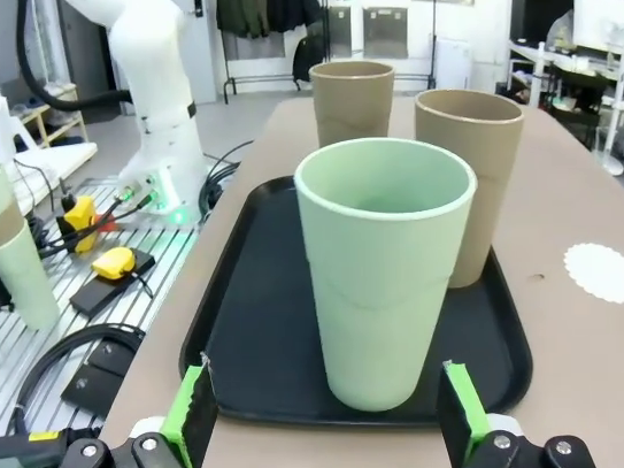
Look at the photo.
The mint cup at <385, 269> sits 17.9 cm from the camera.
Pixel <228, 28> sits 351.7 cm from the camera.
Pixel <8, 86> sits 243.8 cm from the camera.
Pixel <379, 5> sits 353.3 cm from the camera.
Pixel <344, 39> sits 376.8 cm from the camera.
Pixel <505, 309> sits 31.7 cm from the camera.
